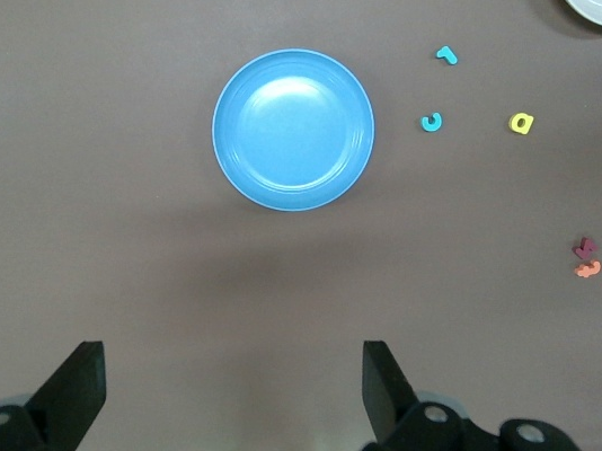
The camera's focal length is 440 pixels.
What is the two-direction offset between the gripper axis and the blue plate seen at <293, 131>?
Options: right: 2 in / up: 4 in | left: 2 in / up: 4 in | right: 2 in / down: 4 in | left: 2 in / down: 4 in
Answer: right: 2 in / up: 4 in
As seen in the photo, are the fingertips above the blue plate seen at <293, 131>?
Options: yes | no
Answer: no
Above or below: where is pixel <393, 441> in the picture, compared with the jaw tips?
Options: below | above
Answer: below
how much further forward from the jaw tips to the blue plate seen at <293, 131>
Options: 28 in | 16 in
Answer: 16 in
